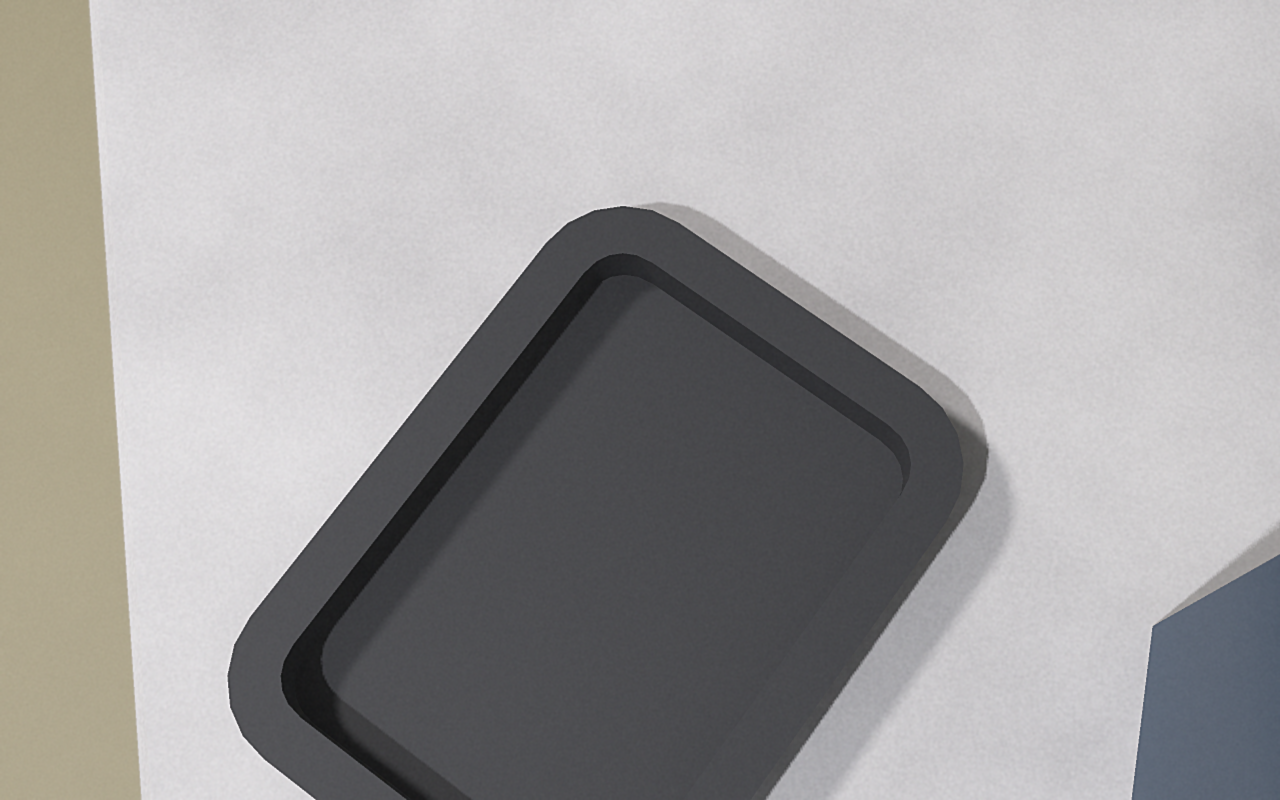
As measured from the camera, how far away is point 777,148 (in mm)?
286

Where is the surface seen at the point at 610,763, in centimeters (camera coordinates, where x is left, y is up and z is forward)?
(0.4, -5.2, 25.8)

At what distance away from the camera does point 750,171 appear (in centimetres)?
28.5

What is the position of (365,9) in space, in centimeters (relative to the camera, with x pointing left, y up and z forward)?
(4.5, 6.4, 29.4)

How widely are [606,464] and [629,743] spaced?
0.041 meters

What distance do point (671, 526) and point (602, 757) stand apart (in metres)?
0.035

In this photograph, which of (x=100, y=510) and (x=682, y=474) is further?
(x=100, y=510)

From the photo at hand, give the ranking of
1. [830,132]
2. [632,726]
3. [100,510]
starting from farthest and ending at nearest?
[100,510] > [830,132] > [632,726]

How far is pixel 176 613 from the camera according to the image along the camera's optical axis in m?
0.268

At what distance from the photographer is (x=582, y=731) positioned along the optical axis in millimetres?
259

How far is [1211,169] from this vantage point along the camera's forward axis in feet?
0.929

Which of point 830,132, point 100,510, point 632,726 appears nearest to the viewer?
point 632,726

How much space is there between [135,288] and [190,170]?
21 mm

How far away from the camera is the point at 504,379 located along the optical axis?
265 millimetres

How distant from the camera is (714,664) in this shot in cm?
26.1

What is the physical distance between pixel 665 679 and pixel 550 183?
8.1 centimetres

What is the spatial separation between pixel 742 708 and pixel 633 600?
0.073 feet

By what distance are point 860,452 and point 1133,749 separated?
0.190ft

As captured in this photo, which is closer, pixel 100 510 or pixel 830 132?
pixel 830 132

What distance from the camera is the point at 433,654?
26.2cm

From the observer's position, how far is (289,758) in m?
0.249

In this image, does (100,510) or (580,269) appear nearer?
(580,269)

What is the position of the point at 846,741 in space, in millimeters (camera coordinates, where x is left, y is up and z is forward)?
(-30, -50, 261)
